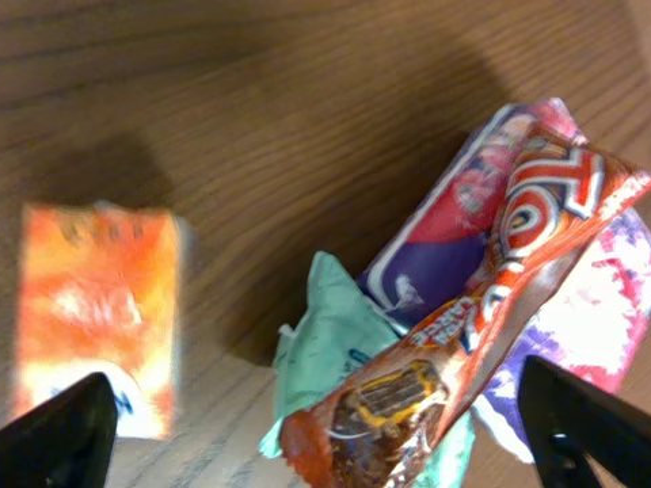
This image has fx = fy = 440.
Question: Work out which of pixel (446, 351) and pixel (258, 198) is closer to the camera.
Answer: pixel (446, 351)

Question: Find the depth of pixel (248, 241). I need it in centimetres. A rough figure will do. Don't use digits.
Answer: twenty centimetres

Question: Please report the distance between the lens and pixel (356, 404). I need it in centimetres. A rough figure will do. Don't use digits.
Answer: fifteen centimetres

Question: I'd like the distance from the camera to pixel (514, 212). I need it in centimetres. A rough figure will do. Don't use digits.
Answer: fifteen centimetres

Question: please estimate depth for pixel (373, 454)
I need it in centimetres. A rough figure will do. Don't use digits.
Answer: fourteen centimetres

Question: From the viewpoint of this shot, is pixel (510, 279) under 10 centimetres away?
Answer: no

Question: Length of the straight line joining pixel (446, 351) and pixel (258, 198) (centimetres)? A rough figure will do. Don't use digits.
Answer: ten centimetres

